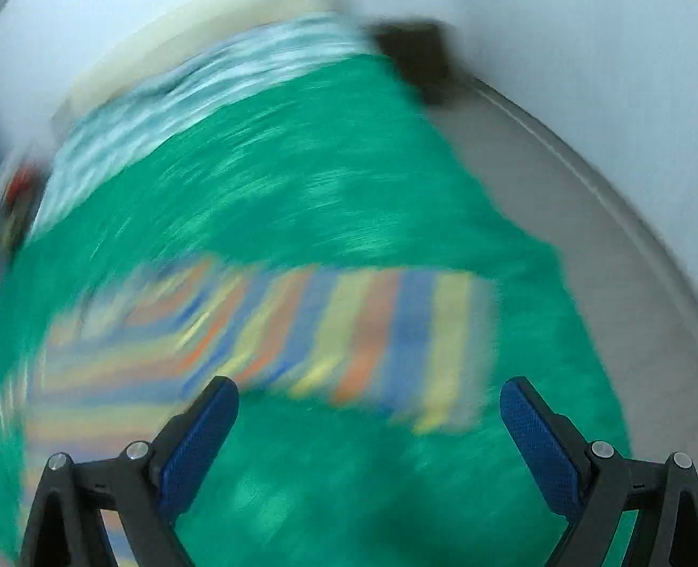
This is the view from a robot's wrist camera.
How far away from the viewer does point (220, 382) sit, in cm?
10.5 centimetres from the camera.
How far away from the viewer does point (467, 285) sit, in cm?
23.0 centimetres from the camera.
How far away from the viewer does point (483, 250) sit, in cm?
24.3 centimetres from the camera.
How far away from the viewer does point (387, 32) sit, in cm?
115.2 centimetres from the camera.
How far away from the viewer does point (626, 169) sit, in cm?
68.8 centimetres from the camera.
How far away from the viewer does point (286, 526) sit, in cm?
17.3 centimetres from the camera.
